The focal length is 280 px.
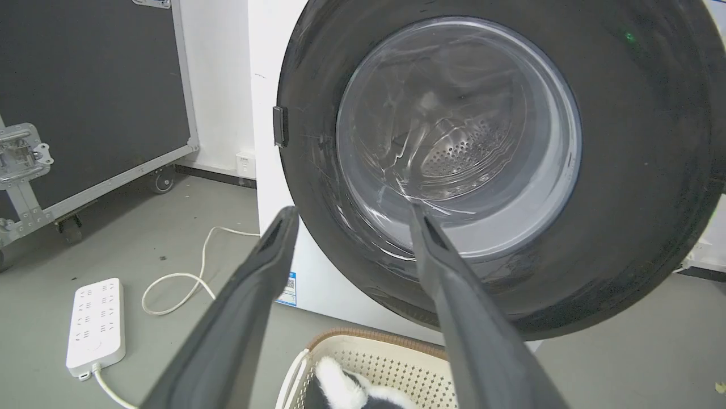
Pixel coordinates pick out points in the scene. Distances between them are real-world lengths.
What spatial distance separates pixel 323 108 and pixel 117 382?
651 mm

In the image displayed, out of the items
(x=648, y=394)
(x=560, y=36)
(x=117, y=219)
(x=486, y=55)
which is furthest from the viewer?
(x=117, y=219)

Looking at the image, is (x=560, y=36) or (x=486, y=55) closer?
(x=560, y=36)

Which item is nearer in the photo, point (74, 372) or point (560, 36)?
point (560, 36)

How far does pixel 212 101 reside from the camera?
3.564ft

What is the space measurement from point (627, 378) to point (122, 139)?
153.3 centimetres

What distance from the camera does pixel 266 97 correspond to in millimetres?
439

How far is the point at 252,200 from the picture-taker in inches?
44.19

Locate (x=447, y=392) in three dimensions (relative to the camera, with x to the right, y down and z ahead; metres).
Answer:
(0.151, 0.334, 0.469)

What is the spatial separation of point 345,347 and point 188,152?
3.457ft

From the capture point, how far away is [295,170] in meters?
0.455

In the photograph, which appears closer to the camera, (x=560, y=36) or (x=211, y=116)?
(x=560, y=36)

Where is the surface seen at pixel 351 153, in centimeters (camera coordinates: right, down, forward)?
(-1.6, -7.7, 47.9)

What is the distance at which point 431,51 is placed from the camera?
1.267ft

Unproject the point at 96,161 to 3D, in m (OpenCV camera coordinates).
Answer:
(-0.782, -0.110, 0.790)

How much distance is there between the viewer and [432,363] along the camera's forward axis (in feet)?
1.542

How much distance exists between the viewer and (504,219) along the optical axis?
0.454 m

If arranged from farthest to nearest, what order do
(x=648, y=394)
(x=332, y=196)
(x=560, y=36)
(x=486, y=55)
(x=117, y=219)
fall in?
1. (x=117, y=219)
2. (x=648, y=394)
3. (x=332, y=196)
4. (x=486, y=55)
5. (x=560, y=36)

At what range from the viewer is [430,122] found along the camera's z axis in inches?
17.53

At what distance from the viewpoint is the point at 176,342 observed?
58.2cm

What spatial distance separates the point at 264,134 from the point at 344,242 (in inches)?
9.11

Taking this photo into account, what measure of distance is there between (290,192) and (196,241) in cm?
60.1

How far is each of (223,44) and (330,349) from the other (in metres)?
1.049
